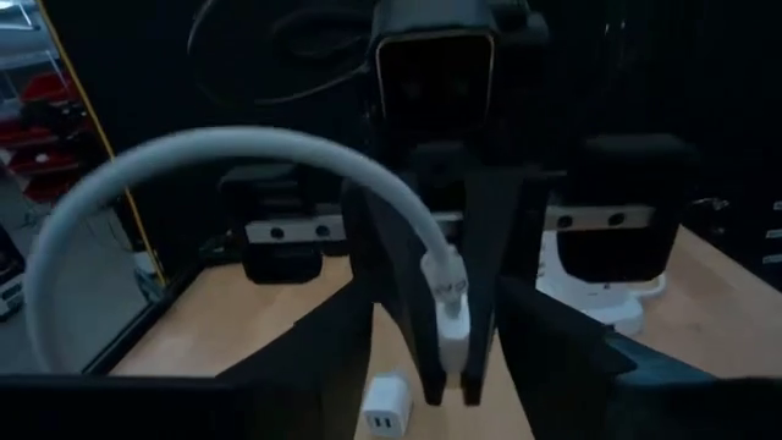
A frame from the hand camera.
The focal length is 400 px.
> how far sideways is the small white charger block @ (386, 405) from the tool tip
1.6 centimeters to the left
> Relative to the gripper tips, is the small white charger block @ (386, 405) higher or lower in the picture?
lower
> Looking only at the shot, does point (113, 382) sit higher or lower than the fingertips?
lower
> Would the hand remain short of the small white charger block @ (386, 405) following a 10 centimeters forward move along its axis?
yes
